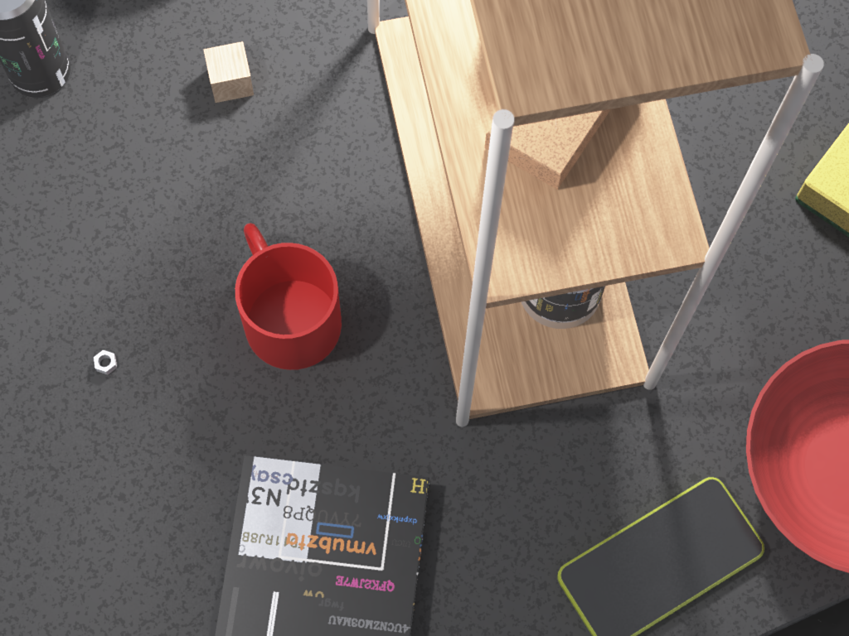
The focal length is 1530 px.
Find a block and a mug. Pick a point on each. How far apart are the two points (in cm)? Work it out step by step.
Block: pixel (229, 72), depth ≈ 127.8 cm
Mug: pixel (288, 303), depth ≈ 124.0 cm
Difference across the image ≈ 20.1 cm
Depth difference = 127.8 - 124.0 = 3.8 cm
Total distance = sqrt(difference across the image^2 + depth difference^2) = sqrt(20.1^2 + 3.8^2) = 20.5 cm
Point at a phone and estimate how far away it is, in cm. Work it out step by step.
Location: (661, 561)
Edge pixels: (579, 613), (741, 511)
Size in the image = sqrt((741 - 579)^2 + (613 - 511)^2) = 191 px
True size ≈ 15.1 cm
Depth = focal length * true size / size in the image = 1530 * 15.1 / 191 = 121.0 cm
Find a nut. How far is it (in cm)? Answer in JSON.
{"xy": [102, 356], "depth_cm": 122.0}
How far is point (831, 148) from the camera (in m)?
1.259
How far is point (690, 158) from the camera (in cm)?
129.4
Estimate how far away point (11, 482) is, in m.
1.190
